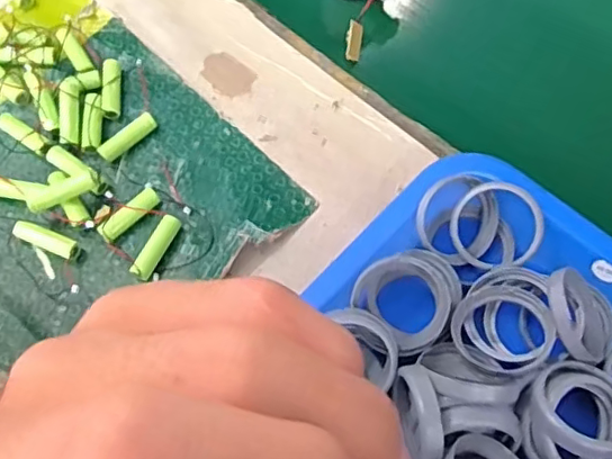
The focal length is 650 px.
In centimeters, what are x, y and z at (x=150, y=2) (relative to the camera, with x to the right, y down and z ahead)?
(-13.6, -19.7, 56.1)

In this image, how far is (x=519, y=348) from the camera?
1.368 ft

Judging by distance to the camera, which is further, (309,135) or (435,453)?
(309,135)

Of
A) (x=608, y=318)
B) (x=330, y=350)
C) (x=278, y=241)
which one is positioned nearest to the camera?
(x=330, y=350)

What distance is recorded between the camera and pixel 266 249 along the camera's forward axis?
45.8 centimetres

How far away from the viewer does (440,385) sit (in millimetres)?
364

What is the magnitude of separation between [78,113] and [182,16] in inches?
5.06

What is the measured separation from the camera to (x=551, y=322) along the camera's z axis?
38.4 cm

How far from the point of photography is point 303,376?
9.4cm

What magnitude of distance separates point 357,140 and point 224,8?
0.174m

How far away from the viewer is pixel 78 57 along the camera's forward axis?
537mm

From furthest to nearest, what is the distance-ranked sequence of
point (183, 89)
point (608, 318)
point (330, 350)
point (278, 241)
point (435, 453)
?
1. point (183, 89)
2. point (278, 241)
3. point (608, 318)
4. point (435, 453)
5. point (330, 350)

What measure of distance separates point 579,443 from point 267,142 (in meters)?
0.296

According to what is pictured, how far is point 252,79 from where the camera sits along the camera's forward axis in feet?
1.735

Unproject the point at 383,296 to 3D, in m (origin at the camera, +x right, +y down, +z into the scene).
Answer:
(0.052, 0.045, 0.433)

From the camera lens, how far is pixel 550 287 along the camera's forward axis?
1.275 feet

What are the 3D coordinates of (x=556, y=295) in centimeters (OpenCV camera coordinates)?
(15.0, 3.9, 38.6)

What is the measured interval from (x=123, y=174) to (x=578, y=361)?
1.132 feet

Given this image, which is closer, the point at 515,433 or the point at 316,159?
the point at 515,433

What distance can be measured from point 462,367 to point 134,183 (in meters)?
0.276

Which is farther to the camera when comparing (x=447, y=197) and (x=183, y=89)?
(x=183, y=89)

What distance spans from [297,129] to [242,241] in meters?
0.108

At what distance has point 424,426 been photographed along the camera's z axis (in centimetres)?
34.8
